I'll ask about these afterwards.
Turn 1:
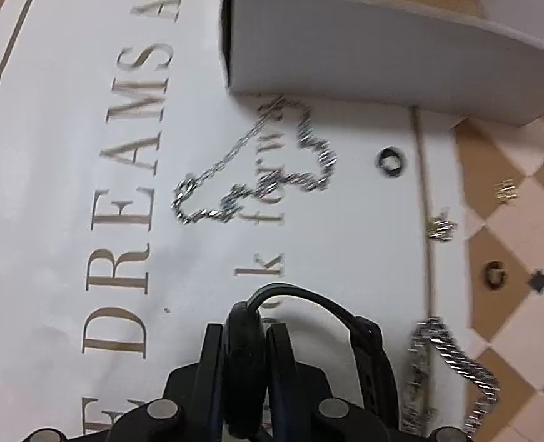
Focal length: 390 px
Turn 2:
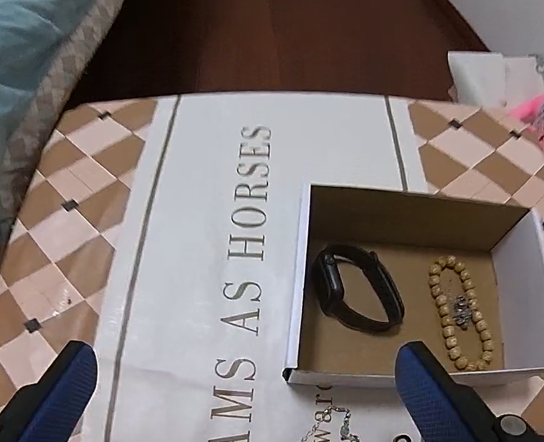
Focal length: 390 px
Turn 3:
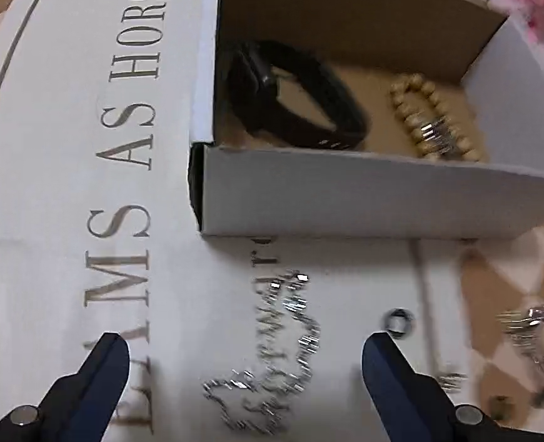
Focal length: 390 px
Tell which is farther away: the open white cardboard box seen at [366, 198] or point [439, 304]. point [439, 304]
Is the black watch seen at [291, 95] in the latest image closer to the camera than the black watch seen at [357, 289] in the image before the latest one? yes
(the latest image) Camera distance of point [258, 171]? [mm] 113 mm
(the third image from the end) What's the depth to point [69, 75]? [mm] 169 mm
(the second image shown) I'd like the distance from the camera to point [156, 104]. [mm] 397 mm
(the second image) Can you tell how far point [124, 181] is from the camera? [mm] 343 mm
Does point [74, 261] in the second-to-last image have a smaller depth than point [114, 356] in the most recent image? no
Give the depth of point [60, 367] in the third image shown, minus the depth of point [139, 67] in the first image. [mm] -43 mm
